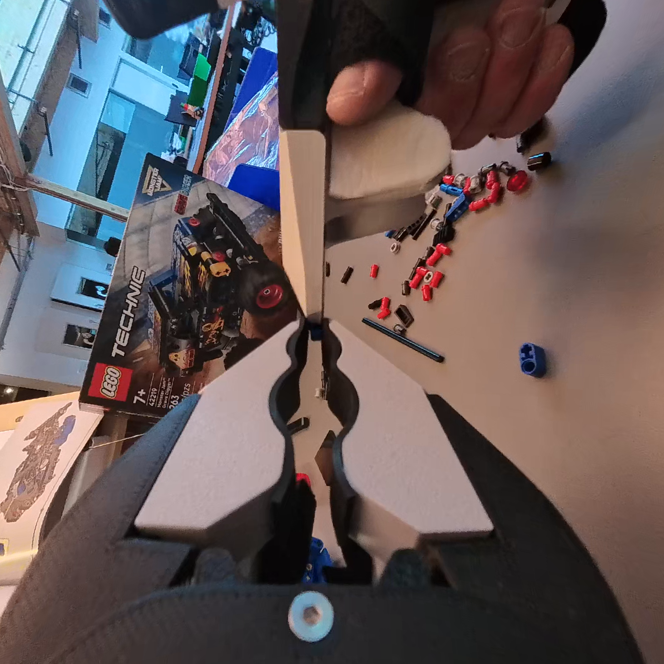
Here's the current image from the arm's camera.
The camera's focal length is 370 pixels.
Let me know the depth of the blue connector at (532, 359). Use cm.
16.9 cm
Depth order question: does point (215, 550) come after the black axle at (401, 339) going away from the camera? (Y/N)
N
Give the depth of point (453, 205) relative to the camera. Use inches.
9.6 in
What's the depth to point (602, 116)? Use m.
0.186 m
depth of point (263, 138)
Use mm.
471 mm
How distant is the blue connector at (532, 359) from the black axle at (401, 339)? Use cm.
9.5 cm
